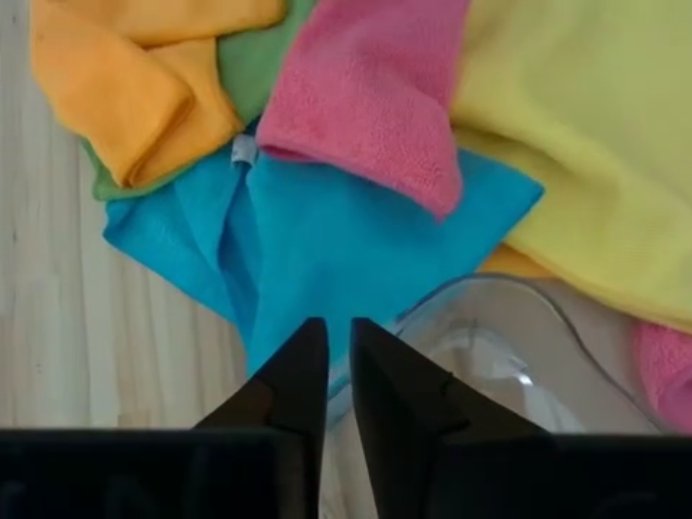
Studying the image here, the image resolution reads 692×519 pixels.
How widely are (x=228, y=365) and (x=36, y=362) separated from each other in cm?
15.9

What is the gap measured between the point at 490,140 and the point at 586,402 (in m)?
0.152

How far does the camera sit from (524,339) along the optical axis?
27.3cm

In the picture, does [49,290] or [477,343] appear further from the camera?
[49,290]

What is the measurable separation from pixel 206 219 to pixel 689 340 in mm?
273

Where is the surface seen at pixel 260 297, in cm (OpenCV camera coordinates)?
(-4.9, 2.2, 26.2)

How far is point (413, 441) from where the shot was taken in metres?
0.067

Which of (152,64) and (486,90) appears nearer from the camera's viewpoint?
(486,90)

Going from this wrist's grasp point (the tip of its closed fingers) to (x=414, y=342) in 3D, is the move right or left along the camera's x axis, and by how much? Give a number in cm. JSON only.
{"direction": "right", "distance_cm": 4.0}

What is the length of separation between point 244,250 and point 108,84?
15.0 cm

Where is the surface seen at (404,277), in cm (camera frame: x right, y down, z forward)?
(3.0, 1.0, 25.2)

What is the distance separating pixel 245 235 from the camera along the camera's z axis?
0.299 m

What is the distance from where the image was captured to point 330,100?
224 millimetres

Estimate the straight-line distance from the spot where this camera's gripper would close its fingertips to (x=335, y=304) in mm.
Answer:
148

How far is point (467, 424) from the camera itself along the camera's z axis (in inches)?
2.43

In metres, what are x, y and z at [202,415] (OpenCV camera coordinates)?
(-0.095, 0.103, 0.299)

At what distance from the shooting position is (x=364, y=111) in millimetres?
221

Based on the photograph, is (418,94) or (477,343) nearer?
(418,94)

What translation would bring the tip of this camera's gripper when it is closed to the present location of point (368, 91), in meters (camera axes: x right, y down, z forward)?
(0.010, -0.099, 0.113)

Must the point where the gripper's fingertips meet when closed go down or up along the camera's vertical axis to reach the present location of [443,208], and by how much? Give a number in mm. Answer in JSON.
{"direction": "up", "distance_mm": 43}

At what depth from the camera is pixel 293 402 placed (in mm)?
65

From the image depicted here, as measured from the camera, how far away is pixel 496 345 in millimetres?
275

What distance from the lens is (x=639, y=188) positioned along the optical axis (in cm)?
23.3

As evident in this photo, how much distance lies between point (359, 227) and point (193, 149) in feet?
0.452

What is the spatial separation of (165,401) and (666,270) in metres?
0.297

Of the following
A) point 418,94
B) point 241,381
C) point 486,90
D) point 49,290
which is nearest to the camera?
point 418,94

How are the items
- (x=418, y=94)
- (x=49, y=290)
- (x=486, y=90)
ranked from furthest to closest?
(x=49, y=290), (x=486, y=90), (x=418, y=94)
